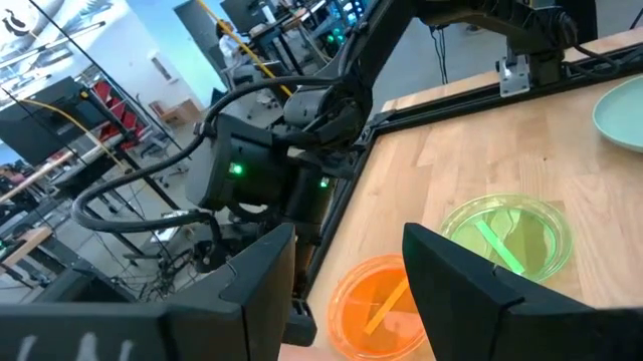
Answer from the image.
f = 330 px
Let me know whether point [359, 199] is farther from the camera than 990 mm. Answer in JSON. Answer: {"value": false}
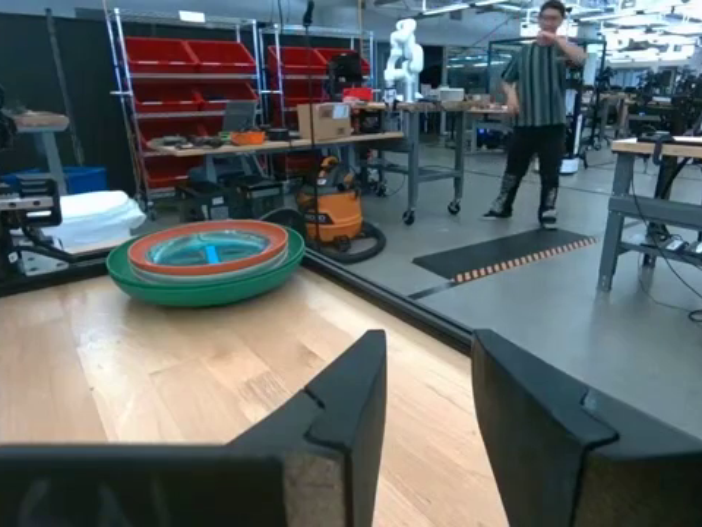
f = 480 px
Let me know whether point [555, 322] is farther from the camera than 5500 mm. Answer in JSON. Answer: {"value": false}
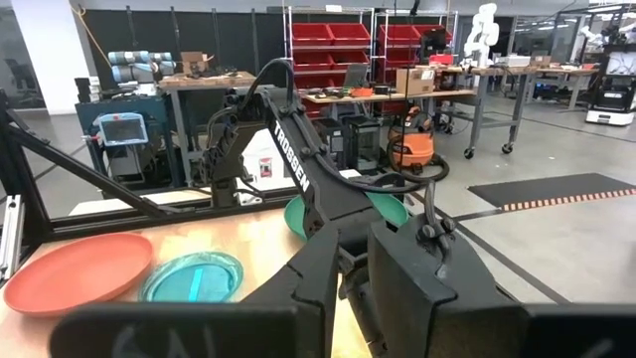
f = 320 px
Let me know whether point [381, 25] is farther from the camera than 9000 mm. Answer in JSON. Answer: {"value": false}
